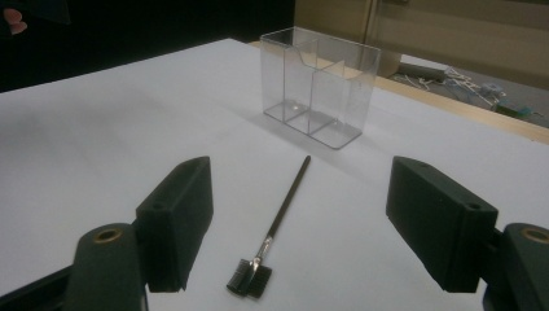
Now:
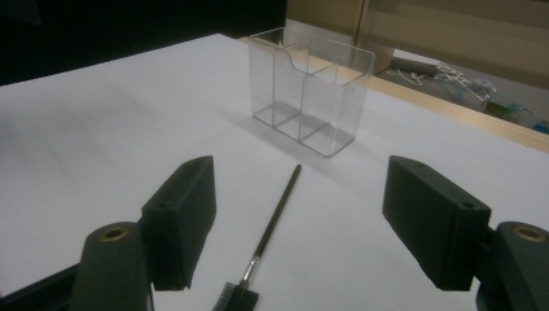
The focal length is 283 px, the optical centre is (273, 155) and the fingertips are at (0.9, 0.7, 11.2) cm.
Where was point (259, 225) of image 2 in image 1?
[271, 210]
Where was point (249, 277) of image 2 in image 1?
[262, 255]
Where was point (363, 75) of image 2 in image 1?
[369, 69]
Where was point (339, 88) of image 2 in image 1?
[347, 82]
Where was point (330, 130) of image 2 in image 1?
[338, 125]
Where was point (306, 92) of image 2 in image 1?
[315, 88]
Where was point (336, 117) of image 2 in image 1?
[343, 112]
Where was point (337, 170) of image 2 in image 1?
[345, 161]
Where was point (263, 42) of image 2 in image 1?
[274, 42]
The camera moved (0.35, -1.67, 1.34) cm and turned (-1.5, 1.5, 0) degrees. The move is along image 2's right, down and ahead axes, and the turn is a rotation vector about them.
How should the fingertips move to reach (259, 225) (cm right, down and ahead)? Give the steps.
In image 1: (271, 210)
Lens distortion: small
With the camera's turn undone = (271, 210) rotated by (1.5, -1.5, 0) degrees = (264, 202)
Disparity in y = 202 - 225 = -23 px
Pixels from centre = 202 - 155 = 47 px
Depth = (focal length · move down - pixels from centre · move ahead) / disparity = (283 · (-1.67) - 47 · 1.34) / (-23) = (-472.61 - 62.98) / (-23) = -535.59 / (-23) = 23.3 cm
Right of the camera = (x - centre x) · depth / focal length = (259 - 273) · 23.3 / 283 = -1.2 cm
Down from the camera = (y - centre y) · depth / focal length = (225 - 155) · 23.3 / 283 = 5.8 cm
Offset = (right, down, depth) - fingertips = (-1.2, 5.8, 23.3) - (0.9, 0.7, 11.2) = (-2.1, 5.1, 12.1) cm
If I closed now, would that point be between the fingertips? no
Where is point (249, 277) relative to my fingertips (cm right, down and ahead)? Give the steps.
In image 1: (262, 255)
Lens distortion: small
With the camera's turn undone = (262, 255) rotated by (1.5, -1.5, 0) degrees = (255, 247)
Disparity in y = 247 - 277 = -30 px
Pixels from centre = 247 - 155 = 92 px
Depth = (focal length · move down - pixels from centre · move ahead) / disparity = (283 · (-1.67) - 92 · 1.34) / (-30) = (-472.61 - 123.28) / (-30) = -595.89 / (-30) = 19.9 cm
Right of the camera = (x - centre x) · depth / focal length = (249 - 273) · 19.9 / 283 = -1.7 cm
Down from the camera = (y - centre y) · depth / focal length = (277 - 155) · 19.9 / 283 = 8.6 cm
Offset = (right, down, depth) - fingertips = (-1.7, 8.6, 19.9) - (0.9, 0.7, 11.2) = (-2.6, 7.9, 8.7) cm
If I closed now, would that point be between the fingertips? no
